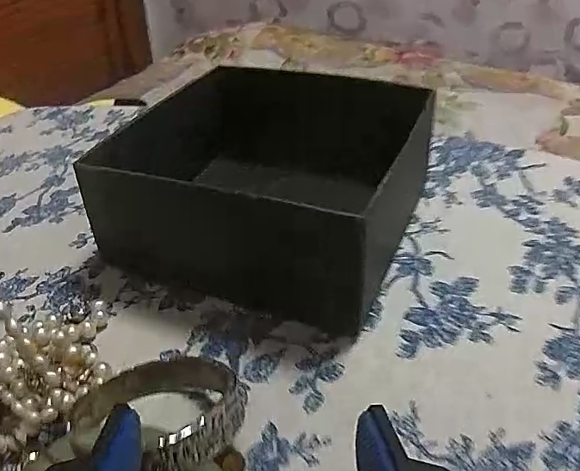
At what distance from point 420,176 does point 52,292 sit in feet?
0.611

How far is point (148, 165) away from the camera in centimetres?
25.7

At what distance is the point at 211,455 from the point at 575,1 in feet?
6.834

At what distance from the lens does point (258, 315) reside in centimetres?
21.4

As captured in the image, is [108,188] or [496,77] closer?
[108,188]

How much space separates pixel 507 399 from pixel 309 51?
1.295 m

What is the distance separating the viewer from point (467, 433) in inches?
6.43

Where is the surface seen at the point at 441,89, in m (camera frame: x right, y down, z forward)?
(0.347, -0.335, 1.145)

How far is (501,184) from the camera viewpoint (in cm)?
28.9

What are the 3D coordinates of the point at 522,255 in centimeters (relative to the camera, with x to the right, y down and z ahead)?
(11.2, 0.8, 23.7)

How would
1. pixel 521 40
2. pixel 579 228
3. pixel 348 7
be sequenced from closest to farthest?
pixel 579 228 < pixel 521 40 < pixel 348 7

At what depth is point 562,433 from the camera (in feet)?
0.521

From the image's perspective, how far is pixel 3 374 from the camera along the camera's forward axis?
6.55 inches

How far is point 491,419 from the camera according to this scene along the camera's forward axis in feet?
0.548

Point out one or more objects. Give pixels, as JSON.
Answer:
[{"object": "silver bangle", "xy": [205, 395]}]

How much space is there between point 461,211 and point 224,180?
13.1cm

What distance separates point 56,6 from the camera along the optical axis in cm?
105.9

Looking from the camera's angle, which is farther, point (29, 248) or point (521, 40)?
point (521, 40)
